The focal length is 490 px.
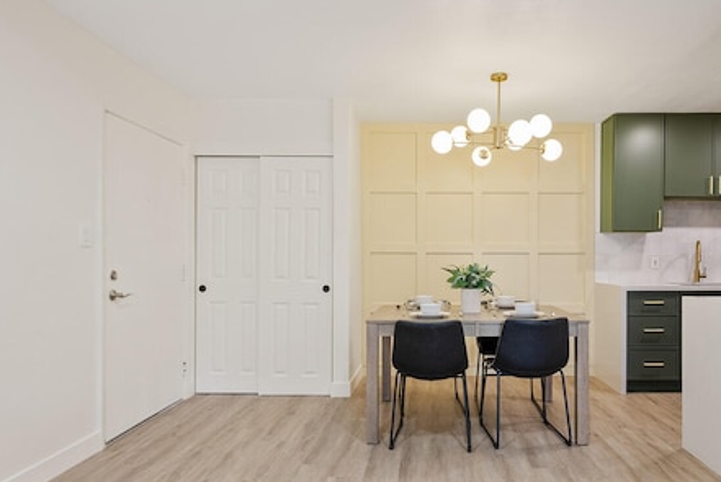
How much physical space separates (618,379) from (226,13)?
13.4 feet

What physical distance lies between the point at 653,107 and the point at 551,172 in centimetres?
105

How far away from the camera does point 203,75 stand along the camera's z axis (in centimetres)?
384

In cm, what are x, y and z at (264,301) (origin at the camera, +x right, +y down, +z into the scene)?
(-79, 52, 431)

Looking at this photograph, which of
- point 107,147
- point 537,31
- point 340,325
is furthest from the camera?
point 340,325

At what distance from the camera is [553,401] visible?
380cm

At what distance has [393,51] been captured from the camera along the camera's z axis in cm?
316

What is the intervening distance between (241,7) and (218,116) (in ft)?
5.86

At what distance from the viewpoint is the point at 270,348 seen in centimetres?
430

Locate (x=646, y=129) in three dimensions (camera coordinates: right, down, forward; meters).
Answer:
(2.67, -1.04, 4.30)

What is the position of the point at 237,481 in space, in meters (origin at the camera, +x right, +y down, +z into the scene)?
(-0.62, 1.26, 2.62)

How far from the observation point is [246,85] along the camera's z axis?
158 inches

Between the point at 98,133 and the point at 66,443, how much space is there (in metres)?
1.81

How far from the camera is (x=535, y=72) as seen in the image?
11.1 ft

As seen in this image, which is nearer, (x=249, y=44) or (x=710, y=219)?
(x=249, y=44)

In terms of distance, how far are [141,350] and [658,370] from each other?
417 centimetres

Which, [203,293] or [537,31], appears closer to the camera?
[537,31]

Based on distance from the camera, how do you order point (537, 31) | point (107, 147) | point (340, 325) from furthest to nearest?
point (340, 325), point (107, 147), point (537, 31)

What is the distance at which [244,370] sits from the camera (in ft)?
14.3

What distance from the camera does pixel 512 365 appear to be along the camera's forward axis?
2.92 meters

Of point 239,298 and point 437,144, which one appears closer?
point 437,144

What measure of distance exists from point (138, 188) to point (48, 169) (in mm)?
834

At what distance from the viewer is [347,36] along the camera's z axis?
2997 millimetres
